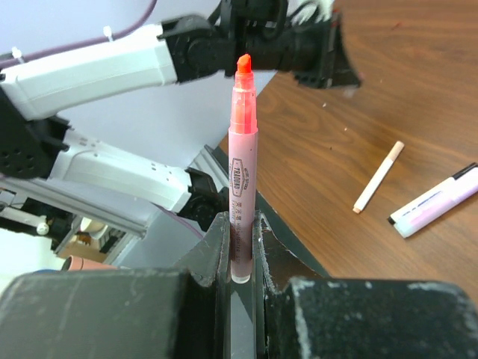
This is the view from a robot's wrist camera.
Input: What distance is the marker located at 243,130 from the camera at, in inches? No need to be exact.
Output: 4
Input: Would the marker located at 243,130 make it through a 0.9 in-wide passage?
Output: yes
